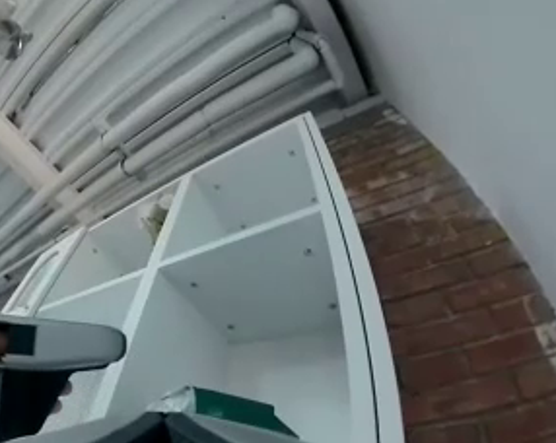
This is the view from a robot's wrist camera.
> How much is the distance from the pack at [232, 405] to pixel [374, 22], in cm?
116.3 cm.
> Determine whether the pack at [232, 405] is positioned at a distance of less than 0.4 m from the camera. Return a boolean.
True
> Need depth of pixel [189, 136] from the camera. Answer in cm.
130.5 cm.
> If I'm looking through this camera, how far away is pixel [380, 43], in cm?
103.1 cm.
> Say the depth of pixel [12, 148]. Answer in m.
1.423 m.
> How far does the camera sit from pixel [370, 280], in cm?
28.0 cm.
